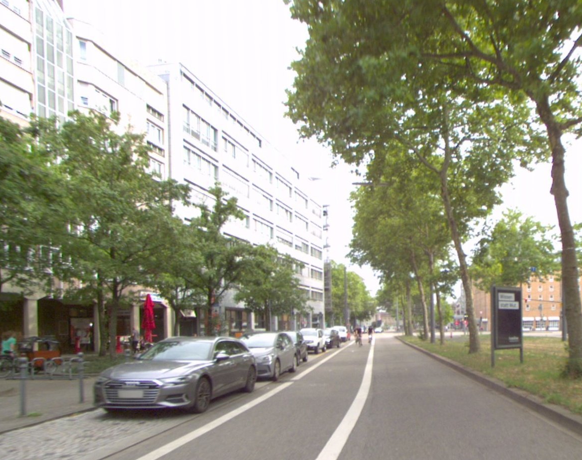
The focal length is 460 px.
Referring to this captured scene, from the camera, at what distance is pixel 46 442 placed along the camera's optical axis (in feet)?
25.1

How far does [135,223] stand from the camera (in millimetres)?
21097

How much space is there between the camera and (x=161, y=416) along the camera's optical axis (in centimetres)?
937

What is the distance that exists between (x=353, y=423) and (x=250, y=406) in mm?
3454

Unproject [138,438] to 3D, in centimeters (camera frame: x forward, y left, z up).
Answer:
(770, 244, -340)

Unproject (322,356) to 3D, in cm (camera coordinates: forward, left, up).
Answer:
(2647, -184, -734)

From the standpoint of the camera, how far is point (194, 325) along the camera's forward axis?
150ft

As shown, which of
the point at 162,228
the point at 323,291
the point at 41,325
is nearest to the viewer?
the point at 162,228

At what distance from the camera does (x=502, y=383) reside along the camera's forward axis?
378 inches

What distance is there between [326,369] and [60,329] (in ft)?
69.4

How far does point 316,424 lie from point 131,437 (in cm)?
300

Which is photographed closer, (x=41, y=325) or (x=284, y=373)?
(x=284, y=373)

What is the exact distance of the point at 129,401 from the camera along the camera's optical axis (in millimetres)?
8351

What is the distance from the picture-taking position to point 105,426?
29.0ft

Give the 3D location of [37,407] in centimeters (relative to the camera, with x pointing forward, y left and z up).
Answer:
(1086, 532, -390)

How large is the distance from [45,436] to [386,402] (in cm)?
611

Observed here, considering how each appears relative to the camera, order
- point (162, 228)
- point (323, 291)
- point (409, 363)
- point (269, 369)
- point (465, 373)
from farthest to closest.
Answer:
point (323, 291) > point (409, 363) > point (162, 228) > point (269, 369) > point (465, 373)

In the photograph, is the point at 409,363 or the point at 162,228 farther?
the point at 409,363

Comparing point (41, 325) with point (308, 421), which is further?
point (41, 325)

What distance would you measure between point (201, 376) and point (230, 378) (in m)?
1.39

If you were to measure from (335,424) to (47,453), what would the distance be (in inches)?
165

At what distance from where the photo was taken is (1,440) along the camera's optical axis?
25.5ft

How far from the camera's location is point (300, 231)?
6487 cm
